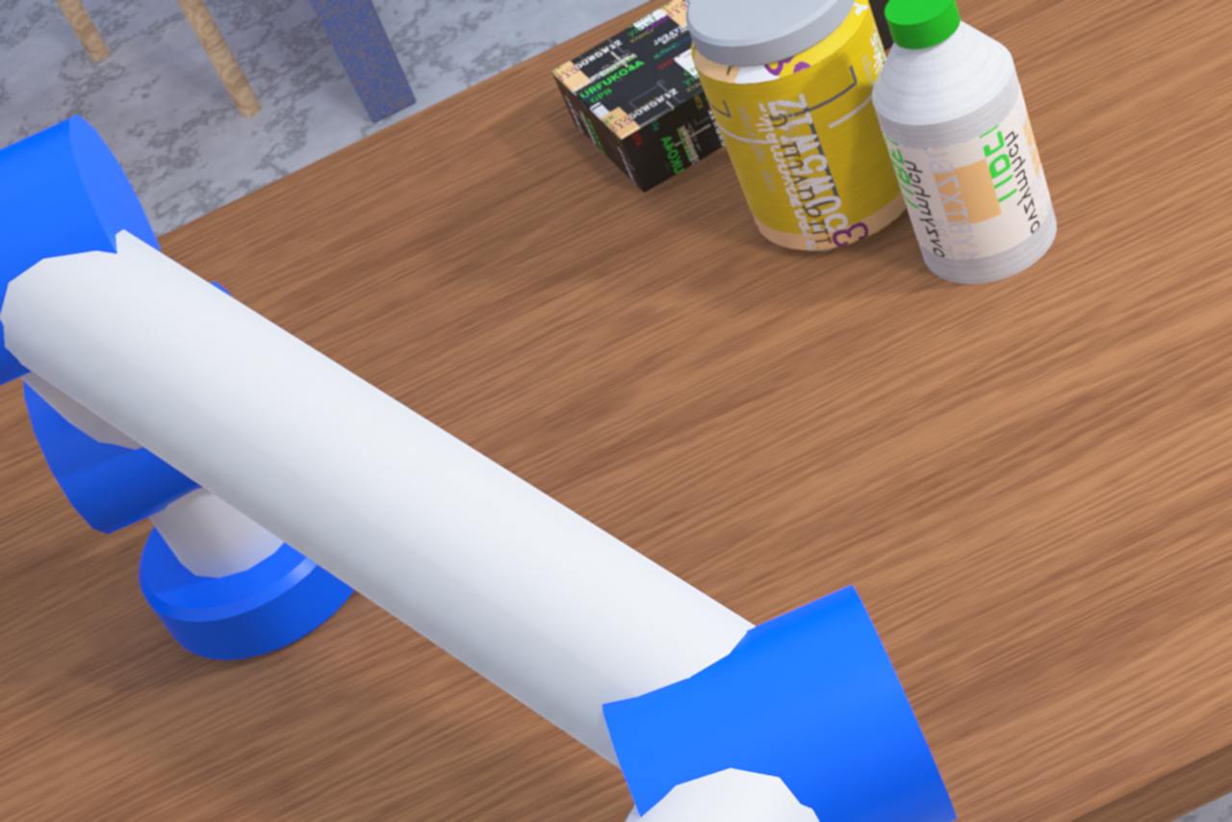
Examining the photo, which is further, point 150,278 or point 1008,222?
point 1008,222

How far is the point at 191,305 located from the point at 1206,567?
0.392 metres

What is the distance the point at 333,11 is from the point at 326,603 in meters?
1.611

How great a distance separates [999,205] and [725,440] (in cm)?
16.0

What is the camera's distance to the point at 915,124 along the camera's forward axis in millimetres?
923

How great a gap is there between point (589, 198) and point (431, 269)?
3.62 inches

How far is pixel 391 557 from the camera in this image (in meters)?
0.708

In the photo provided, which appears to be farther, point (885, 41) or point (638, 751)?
point (885, 41)

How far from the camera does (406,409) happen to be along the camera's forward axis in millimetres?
746

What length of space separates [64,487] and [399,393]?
21.6cm

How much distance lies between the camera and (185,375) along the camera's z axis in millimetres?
743

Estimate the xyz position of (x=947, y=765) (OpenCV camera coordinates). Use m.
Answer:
(0.123, 0.131, 0.790)

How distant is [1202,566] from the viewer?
0.816 m

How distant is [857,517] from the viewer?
0.897 meters

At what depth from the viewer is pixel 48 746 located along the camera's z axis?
969 mm

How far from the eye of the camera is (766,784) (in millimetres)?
642

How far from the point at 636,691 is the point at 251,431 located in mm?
165

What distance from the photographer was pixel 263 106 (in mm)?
2686

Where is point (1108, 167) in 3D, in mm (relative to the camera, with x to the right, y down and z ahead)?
(232, -114, 1005)

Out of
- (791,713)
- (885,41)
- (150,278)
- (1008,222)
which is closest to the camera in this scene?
(791,713)

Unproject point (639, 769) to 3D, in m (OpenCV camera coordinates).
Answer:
(0.007, 0.109, 0.650)

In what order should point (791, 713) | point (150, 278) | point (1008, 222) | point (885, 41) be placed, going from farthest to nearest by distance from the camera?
1. point (885, 41)
2. point (1008, 222)
3. point (150, 278)
4. point (791, 713)

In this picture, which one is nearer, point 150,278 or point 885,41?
point 150,278
